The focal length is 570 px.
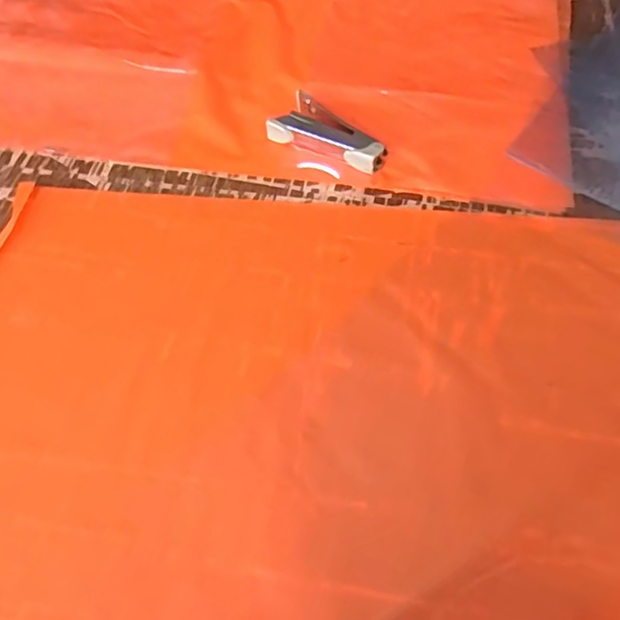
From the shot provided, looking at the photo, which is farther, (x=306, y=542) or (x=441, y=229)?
(x=441, y=229)

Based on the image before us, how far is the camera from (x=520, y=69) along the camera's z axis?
479 millimetres

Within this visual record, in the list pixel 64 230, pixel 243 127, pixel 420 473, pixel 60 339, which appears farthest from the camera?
pixel 243 127

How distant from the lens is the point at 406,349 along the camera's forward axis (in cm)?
34.3

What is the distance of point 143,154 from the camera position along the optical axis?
0.445 meters

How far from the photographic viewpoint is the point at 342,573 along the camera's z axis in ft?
0.921

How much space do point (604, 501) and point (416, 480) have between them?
93mm

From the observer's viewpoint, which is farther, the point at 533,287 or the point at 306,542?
the point at 533,287

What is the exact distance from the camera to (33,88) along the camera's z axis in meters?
0.484

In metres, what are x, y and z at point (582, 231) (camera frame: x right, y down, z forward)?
(0.187, -0.054, 0.392)

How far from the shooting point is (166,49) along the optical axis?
513 mm

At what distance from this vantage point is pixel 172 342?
0.350m

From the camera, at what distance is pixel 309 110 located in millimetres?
450

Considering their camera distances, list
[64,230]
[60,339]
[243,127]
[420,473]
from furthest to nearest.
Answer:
[243,127]
[64,230]
[60,339]
[420,473]

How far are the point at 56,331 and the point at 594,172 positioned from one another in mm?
391

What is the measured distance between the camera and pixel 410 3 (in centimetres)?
53.7

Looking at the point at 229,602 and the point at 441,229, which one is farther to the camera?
the point at 441,229

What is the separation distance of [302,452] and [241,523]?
0.159 ft

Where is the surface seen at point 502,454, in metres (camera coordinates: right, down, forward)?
(0.104, 0.078, 0.308)

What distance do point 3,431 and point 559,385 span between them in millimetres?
317

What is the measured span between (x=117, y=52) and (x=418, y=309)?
36.3 cm

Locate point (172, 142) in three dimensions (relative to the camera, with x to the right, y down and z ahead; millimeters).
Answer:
(-108, -132, 451)

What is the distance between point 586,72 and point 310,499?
1.389 ft
